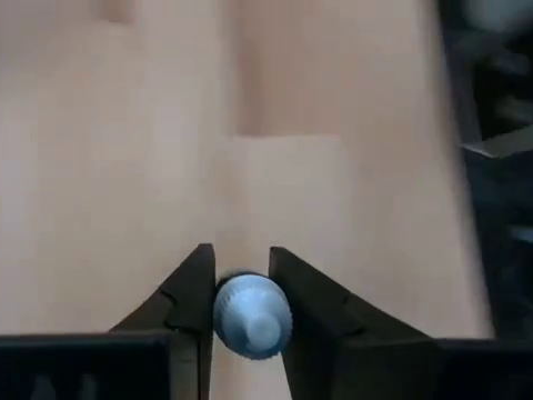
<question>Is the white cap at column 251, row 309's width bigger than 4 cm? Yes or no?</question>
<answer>no</answer>
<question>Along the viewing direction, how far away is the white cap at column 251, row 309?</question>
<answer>72 mm</answer>
